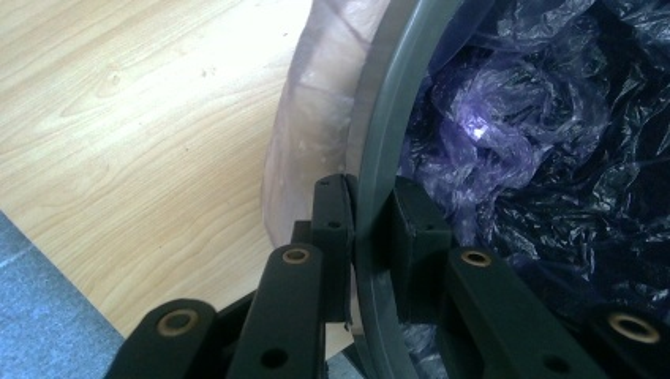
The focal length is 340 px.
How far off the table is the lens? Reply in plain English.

The camera is at 37.9 cm.

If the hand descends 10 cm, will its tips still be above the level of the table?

Yep

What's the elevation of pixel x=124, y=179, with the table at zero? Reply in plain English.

It's 0.0 cm up.

